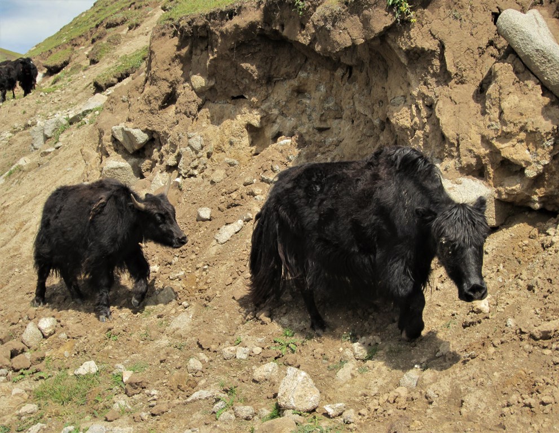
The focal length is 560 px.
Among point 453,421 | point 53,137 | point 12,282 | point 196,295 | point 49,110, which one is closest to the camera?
point 453,421

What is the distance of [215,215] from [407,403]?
479 cm

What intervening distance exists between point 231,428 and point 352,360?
1408mm

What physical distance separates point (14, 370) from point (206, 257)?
2.79m

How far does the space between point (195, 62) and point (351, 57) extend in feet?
11.8

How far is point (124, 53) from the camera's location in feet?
65.3

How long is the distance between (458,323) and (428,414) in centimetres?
130

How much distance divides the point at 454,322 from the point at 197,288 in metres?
3.41

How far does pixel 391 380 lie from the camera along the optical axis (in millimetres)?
5145

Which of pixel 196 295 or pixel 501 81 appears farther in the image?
pixel 196 295

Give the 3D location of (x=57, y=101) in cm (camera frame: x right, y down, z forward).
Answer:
(-755, -392, 1920)

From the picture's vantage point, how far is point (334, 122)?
8945mm

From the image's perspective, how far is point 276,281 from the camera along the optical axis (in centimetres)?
675

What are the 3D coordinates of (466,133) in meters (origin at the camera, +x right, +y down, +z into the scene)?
(2.14, -0.95, 6.47)

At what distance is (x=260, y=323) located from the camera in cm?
662

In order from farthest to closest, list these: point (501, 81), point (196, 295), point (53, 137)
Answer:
point (53, 137) → point (196, 295) → point (501, 81)

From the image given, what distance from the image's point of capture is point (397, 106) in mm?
7430

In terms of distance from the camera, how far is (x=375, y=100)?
317 inches

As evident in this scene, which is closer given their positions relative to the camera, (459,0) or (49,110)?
(459,0)

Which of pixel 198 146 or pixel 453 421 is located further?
pixel 198 146

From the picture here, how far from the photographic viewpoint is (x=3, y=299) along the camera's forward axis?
909 cm

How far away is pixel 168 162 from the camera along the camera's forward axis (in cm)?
1031

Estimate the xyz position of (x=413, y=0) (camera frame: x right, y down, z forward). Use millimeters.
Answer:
(1662, -2671, 6992)
